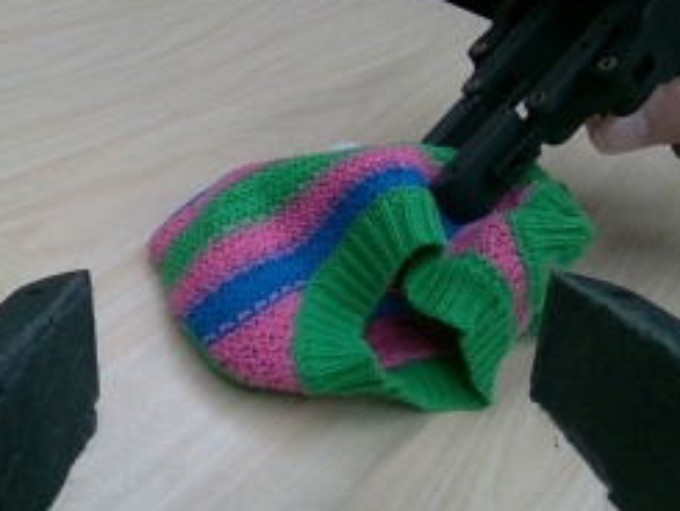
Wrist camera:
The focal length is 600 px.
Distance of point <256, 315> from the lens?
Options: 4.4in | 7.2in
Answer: 7.2in
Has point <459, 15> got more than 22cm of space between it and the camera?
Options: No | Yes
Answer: Yes
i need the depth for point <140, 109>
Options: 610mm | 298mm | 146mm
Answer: 298mm
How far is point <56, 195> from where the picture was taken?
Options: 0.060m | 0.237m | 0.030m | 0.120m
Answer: 0.237m
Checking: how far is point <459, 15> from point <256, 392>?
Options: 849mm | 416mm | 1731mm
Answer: 416mm
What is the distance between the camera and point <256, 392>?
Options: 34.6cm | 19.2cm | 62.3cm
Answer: 19.2cm
